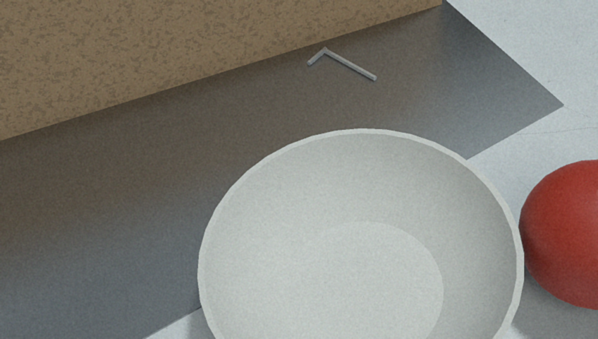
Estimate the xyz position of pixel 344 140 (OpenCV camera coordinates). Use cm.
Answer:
(2.2, -1.4, 37.5)

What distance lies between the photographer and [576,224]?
12.14 inches

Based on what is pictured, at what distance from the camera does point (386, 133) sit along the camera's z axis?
371mm

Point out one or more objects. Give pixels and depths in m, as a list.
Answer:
- hex key [342, 61]: 0.454 m

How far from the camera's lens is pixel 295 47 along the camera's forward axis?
466 mm

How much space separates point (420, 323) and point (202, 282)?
0.099m

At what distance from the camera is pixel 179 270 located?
15.06 inches

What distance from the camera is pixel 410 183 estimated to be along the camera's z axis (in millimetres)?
374

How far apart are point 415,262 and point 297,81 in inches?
5.54

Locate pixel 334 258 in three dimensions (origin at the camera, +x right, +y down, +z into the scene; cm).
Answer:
(1.7, 4.3, 37.1)

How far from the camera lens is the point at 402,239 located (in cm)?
37.3

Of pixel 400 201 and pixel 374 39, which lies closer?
pixel 400 201

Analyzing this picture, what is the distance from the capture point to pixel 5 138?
0.452m

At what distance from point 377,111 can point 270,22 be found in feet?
0.269

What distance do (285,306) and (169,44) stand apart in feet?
0.555

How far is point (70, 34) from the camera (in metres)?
0.411

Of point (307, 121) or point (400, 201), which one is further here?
point (307, 121)

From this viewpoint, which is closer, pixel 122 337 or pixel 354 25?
pixel 122 337
